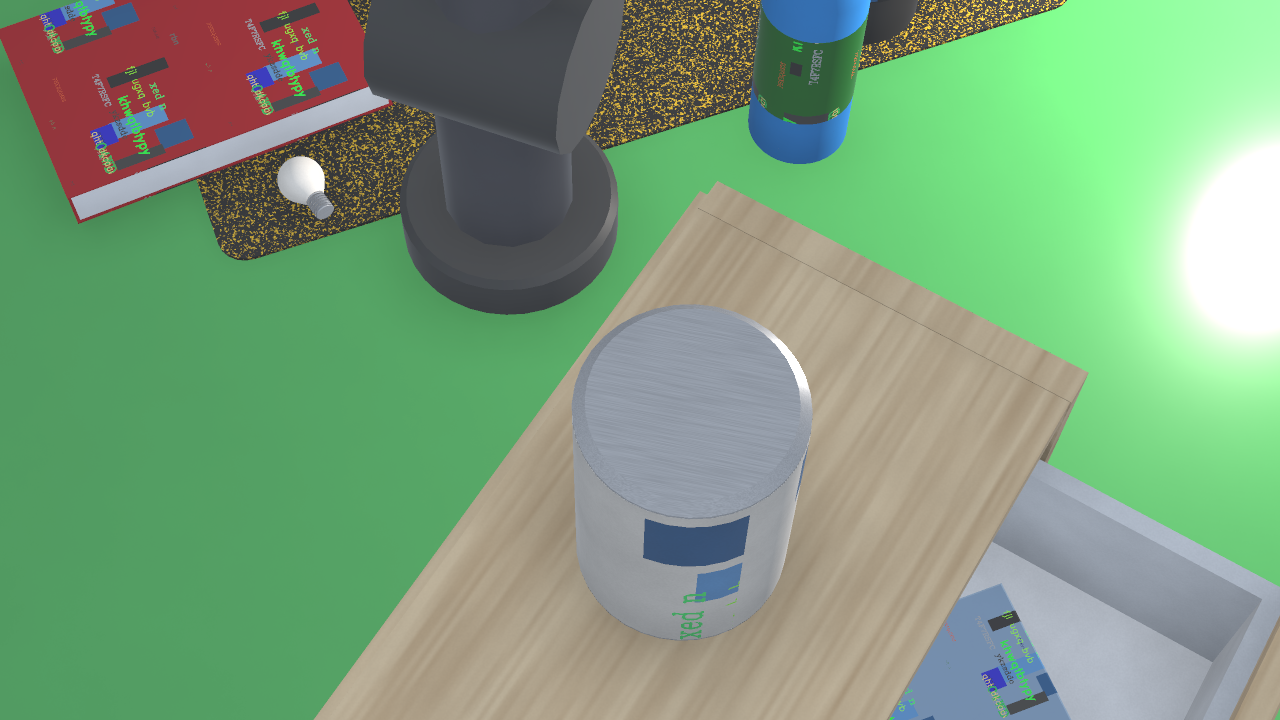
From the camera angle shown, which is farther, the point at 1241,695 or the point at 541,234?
the point at 541,234

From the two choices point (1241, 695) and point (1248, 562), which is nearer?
point (1241, 695)

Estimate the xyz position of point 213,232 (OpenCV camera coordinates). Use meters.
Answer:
(-0.249, -0.075, 1.125)

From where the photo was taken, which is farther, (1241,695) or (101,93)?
(101,93)

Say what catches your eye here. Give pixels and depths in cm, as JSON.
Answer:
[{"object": "can", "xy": [687, 468], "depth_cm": 57.6}]

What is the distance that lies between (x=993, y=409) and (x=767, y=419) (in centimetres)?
15.7

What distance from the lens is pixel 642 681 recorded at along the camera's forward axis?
0.66 metres

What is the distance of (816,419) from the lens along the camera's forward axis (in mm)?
709

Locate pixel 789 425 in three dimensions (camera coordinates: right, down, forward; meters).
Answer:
(0.045, 0.020, 0.584)

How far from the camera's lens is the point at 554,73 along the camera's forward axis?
92.2 cm

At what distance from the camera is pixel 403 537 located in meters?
1.03

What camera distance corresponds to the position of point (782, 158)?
1151 mm

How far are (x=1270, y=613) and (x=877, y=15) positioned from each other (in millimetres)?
561

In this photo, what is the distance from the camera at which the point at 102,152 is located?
43.97 inches

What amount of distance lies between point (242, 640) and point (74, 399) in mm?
177

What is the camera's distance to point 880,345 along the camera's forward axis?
72.5cm

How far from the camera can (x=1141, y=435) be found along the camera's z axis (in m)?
1.07

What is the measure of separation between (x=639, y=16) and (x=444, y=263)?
0.23m
